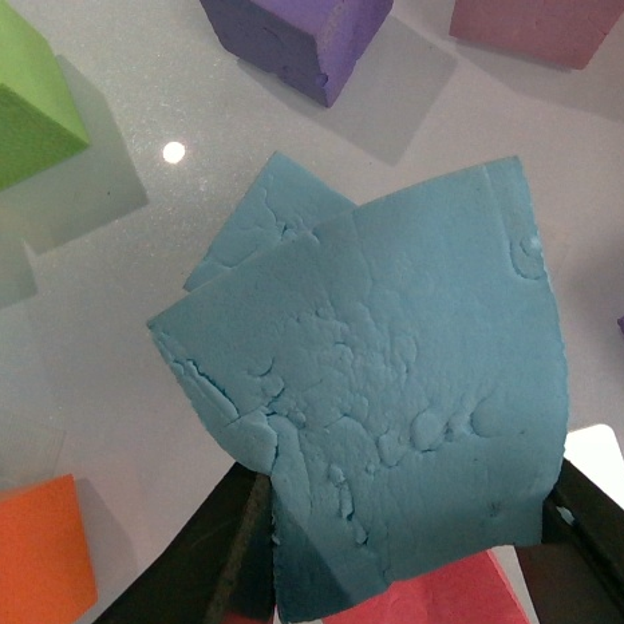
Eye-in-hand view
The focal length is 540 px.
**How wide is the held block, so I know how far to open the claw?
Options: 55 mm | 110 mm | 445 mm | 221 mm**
55 mm

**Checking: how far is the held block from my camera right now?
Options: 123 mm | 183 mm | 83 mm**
83 mm

